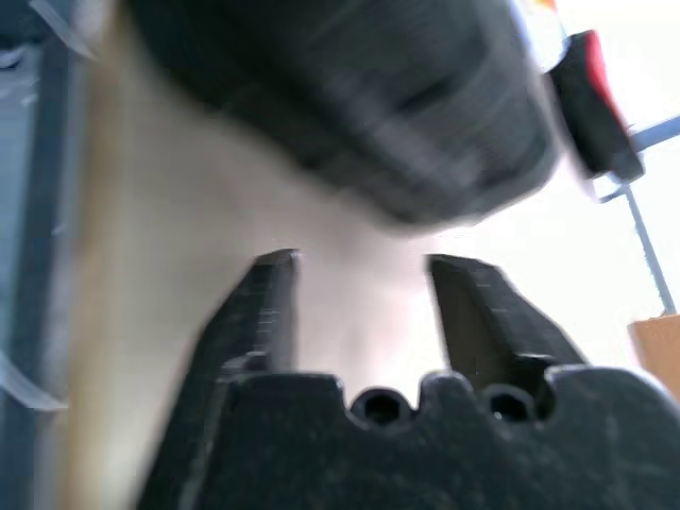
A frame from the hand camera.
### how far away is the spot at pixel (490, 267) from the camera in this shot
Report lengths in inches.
4

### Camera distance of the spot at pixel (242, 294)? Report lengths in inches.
3

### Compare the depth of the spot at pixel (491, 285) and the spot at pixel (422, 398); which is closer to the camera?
spot at pixel (422, 398)

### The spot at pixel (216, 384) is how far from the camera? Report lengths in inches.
3

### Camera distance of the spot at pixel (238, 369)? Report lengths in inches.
3

